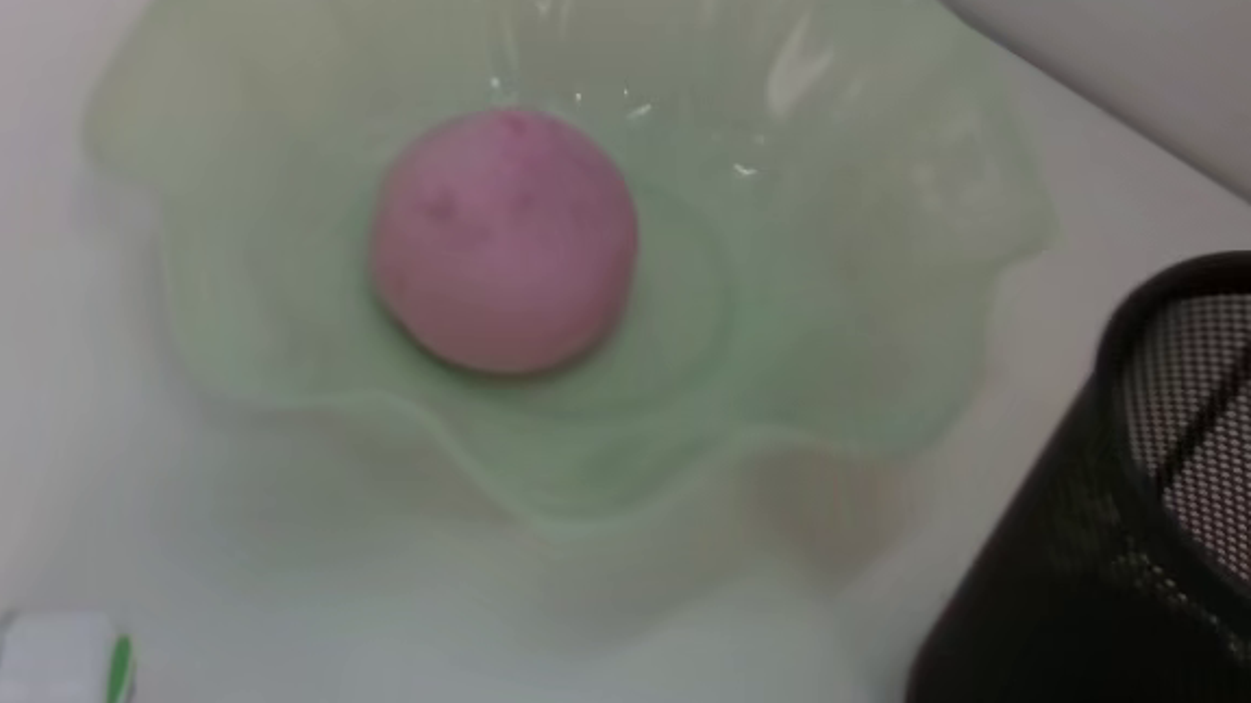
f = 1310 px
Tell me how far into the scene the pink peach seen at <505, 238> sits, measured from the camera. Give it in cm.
Approx. 30.4 cm

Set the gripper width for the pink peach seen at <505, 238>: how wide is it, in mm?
Approx. 65 mm

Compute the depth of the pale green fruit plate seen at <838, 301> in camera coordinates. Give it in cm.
Approx. 34.4 cm

